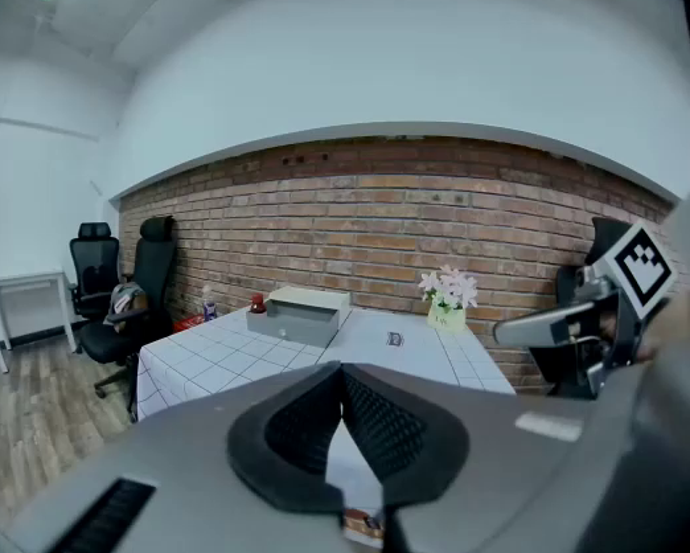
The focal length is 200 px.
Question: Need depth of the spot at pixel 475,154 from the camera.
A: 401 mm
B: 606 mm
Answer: B

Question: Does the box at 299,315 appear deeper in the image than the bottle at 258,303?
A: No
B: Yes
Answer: B

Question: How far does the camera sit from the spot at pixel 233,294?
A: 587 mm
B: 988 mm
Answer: B

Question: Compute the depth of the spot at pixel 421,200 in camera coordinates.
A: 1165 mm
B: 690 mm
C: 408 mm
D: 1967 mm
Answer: B

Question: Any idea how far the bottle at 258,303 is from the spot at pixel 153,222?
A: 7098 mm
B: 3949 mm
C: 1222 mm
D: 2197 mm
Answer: C

